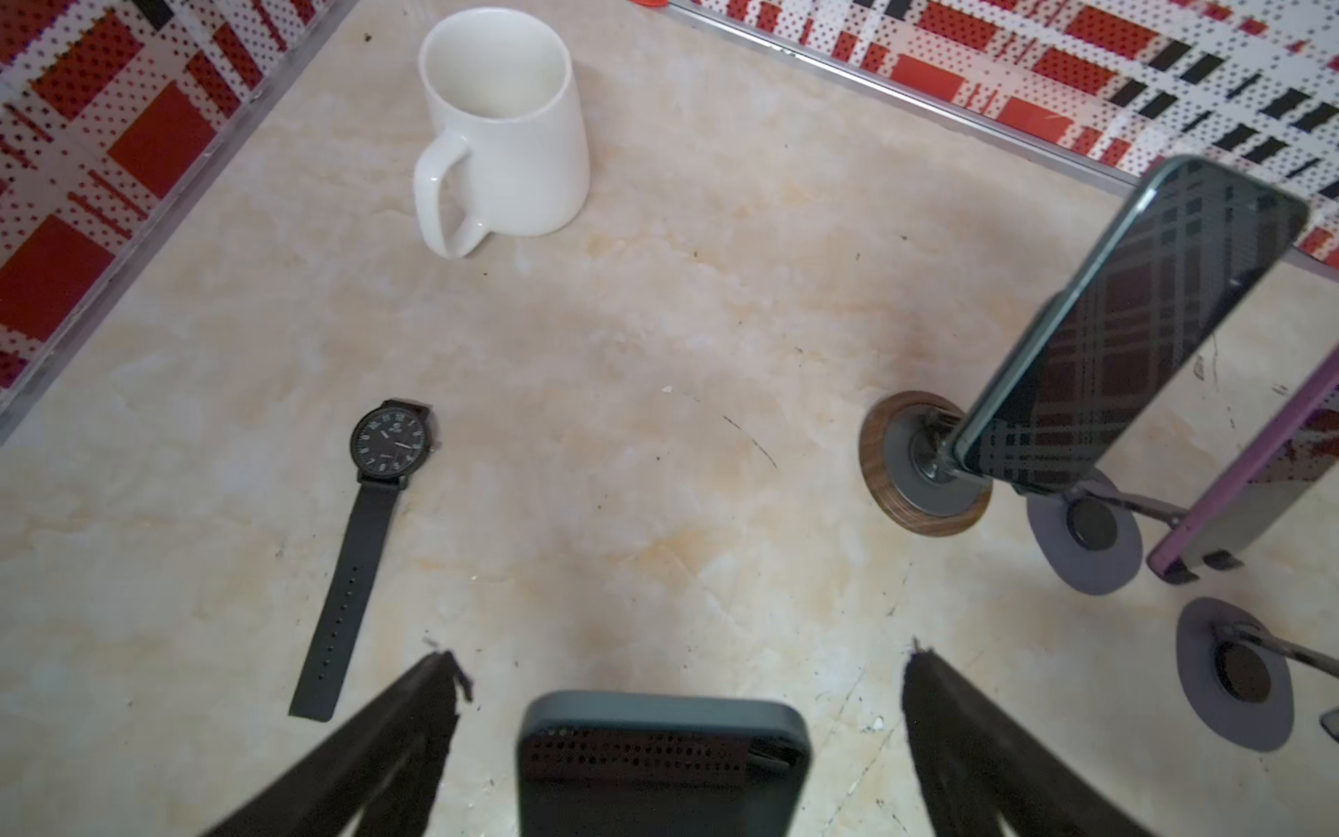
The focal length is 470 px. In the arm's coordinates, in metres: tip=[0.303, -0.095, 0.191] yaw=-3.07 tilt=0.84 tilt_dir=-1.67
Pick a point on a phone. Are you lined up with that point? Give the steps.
Phone: at (1206, 224)
Spot straight below the gripper: (618, 628)
Gap right in the image ≈ 0.216 m
Gap up in the image ≈ 0.143 m
Image right, in the arm's axes = (cos(yaw), sin(yaw)) = (cos(-3.07), sin(-3.07)) = (-0.997, -0.072)
Image up, in the arm's axes = (-sin(yaw), cos(yaw)) = (0.072, -0.997)
Move = gap right × image right + gap up × image up = 0.216 × (-0.997, -0.072) + 0.143 × (0.072, -0.997) = (-0.205, -0.158) m
Goal = tip + move = (0.303, -0.095) + (-0.205, -0.158) = (0.098, -0.253) m
Length of the move = √((-0.205)² + (-0.158)²) = 0.259 m
Lined up (within 0.02 m)? 0.259 ≥ 0.02, so no
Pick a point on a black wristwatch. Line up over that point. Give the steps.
Black wristwatch: at (392, 434)
Spot straight below the gripper: (618, 628)
Gap right in the image ≈ -0.131 m
Gap up in the image ≈ 0.099 m
Image right, in the arm's axes = (cos(yaw), sin(yaw)) = (cos(-3.07), sin(-3.07)) = (-0.997, -0.072)
Image up, in the arm's axes = (-sin(yaw), cos(yaw)) = (0.072, -0.997)
Move = gap right × image right + gap up × image up = -0.131 × (-0.997, -0.072) + 0.099 × (0.072, -0.997) = (0.138, -0.089) m
Goal = tip + move = (0.303, -0.095) + (0.138, -0.089) = (0.441, -0.184) m
Length of the move = √(0.138² + (-0.089)²) = 0.164 m
Lined up to begin with (within 0.02 m)? 0.164 ≥ 0.02, so no
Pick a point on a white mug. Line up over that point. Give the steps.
White mug: at (509, 155)
Spot straight below the gripper: (618, 628)
Gap right in the image ≈ -0.073 m
Gap up in the image ≈ 0.232 m
Image right, in the arm's axes = (cos(yaw), sin(yaw)) = (cos(-3.07), sin(-3.07)) = (-0.997, -0.072)
Image up, in the arm's axes = (-sin(yaw), cos(yaw)) = (0.072, -0.997)
Move = gap right × image right + gap up × image up = -0.073 × (-0.997, -0.072) + 0.232 × (0.072, -0.997) = (0.089, -0.226) m
Goal = tip + move = (0.303, -0.095) + (0.089, -0.226) = (0.392, -0.321) m
Length of the move = √(0.089² + (-0.226)²) = 0.243 m
Lined up to begin with (within 0.02 m)? 0.243 ≥ 0.02, so no
